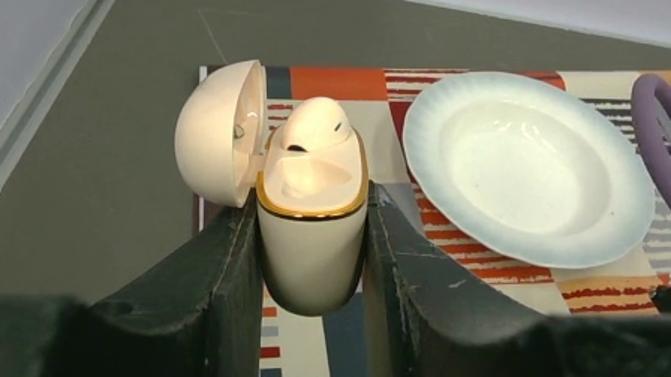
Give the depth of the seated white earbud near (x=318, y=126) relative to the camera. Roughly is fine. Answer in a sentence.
From the lens, the seated white earbud near (x=318, y=126) is about 0.14 meters away.
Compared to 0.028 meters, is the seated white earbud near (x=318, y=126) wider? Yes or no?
No.
